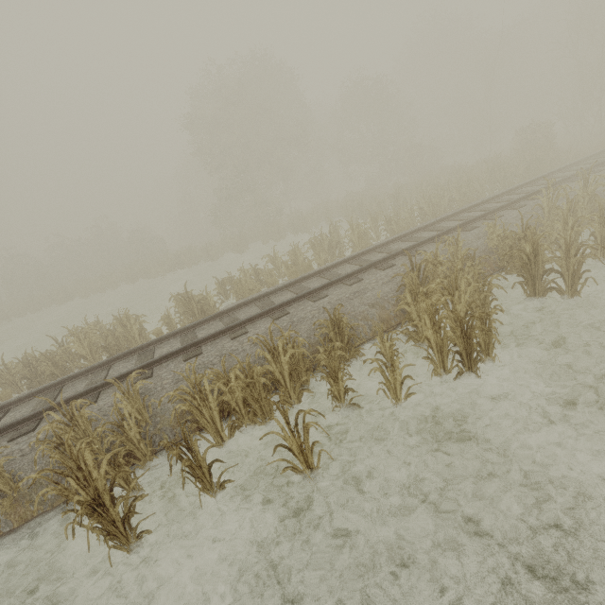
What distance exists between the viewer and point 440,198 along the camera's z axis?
15.2m

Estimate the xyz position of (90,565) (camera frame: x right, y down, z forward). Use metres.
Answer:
(-3.12, 3.87, 4.45)

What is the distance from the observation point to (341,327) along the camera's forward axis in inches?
259

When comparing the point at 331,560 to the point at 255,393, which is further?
the point at 255,393

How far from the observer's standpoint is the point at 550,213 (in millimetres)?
9305

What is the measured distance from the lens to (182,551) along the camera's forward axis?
13.9 feet

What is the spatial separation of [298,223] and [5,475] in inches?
912

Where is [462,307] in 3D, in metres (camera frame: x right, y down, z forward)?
(3.04, 0.10, 5.73)

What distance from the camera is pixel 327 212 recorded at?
2384cm

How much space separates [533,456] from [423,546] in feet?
6.31

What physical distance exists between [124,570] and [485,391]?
20.1ft

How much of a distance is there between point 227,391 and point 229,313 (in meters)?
4.40

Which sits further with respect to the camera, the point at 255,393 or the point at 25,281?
the point at 25,281

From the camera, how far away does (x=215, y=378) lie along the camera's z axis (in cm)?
550

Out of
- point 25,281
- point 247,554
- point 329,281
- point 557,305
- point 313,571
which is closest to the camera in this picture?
point 313,571

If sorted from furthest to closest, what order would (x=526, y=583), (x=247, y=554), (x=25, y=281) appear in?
(x=25, y=281) → (x=247, y=554) → (x=526, y=583)

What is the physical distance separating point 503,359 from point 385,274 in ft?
12.8

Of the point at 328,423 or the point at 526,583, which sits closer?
the point at 526,583

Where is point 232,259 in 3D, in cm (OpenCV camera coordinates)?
(-606, -370, 2605)

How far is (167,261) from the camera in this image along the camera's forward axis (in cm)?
2717

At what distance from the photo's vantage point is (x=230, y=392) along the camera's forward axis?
5.12 meters
